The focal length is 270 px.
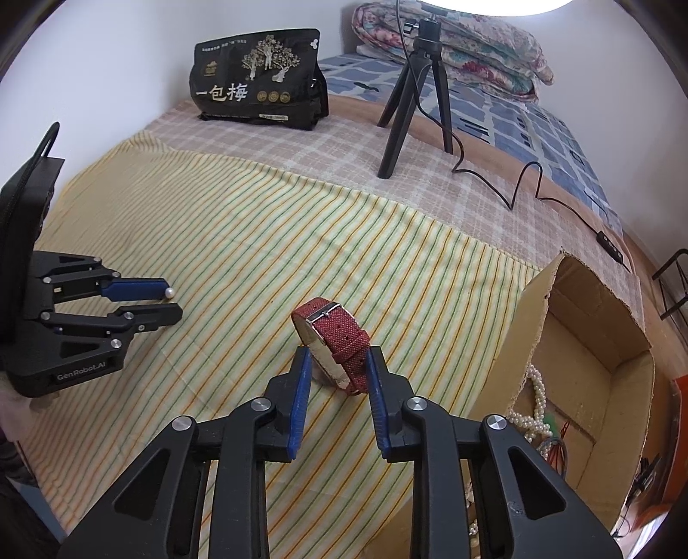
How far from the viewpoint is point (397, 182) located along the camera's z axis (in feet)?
0.882

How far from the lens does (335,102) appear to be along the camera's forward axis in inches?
15.00

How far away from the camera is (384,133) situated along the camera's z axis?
328 millimetres

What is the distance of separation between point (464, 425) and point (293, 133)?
1.215ft

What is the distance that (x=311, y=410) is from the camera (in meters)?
0.152

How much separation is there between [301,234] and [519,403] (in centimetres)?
22.1

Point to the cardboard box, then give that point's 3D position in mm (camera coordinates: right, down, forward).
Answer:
(533,318), at (121, 20, 131)

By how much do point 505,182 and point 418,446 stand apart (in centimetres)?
36.2

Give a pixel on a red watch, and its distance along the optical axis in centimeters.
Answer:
[333, 331], 12.4 centimeters

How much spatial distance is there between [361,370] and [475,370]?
0.101 meters

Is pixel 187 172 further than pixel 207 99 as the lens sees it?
No

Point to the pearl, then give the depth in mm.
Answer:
[170,293], 182 mm

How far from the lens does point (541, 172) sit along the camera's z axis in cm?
36.1

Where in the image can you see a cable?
(516, 189)

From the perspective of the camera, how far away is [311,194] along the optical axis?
0.812 ft

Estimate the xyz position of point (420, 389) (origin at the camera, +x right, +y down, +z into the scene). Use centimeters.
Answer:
(5.4, 6.8, 15.9)

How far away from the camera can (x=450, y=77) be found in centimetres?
67.0

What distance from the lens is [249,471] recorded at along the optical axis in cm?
4.8

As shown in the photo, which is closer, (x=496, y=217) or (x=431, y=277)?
(x=431, y=277)

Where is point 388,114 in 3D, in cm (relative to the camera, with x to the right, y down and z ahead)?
(7.3, -25.4, 32.9)

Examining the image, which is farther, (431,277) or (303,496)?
(431,277)
